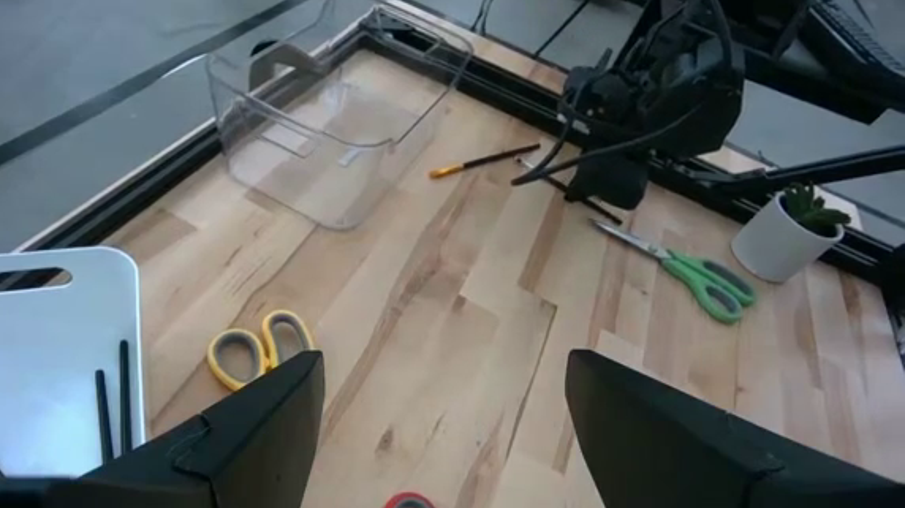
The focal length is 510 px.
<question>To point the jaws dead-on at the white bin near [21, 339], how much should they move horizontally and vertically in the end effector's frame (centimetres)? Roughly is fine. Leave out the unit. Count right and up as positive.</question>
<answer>-27, -10</answer>
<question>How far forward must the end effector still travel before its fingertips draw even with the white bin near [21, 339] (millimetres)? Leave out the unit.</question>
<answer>211</answer>
